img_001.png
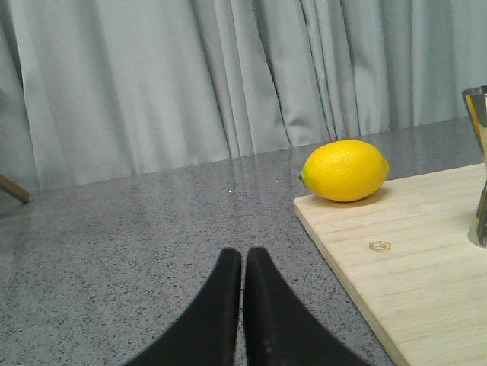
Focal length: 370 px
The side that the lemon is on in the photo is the right.
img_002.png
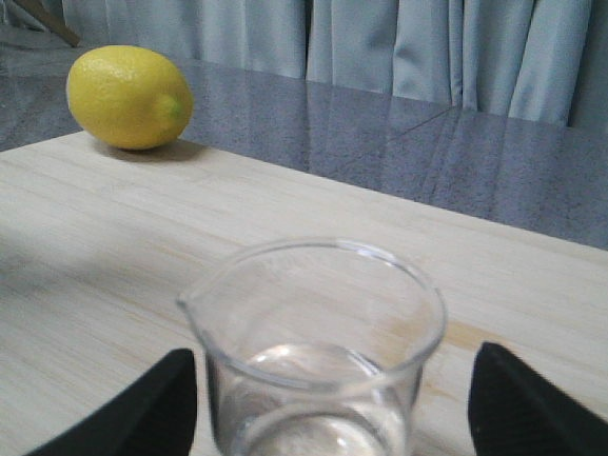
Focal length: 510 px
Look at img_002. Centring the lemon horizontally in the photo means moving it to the right.
